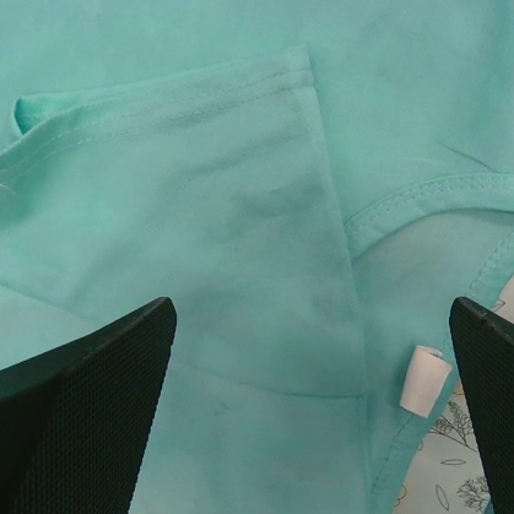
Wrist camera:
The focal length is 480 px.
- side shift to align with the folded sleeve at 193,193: 51 mm left
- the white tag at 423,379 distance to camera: 201 mm
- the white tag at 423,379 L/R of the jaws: right
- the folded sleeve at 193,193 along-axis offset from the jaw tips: 67 mm
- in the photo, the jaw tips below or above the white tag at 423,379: above
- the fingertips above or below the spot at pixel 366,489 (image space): above
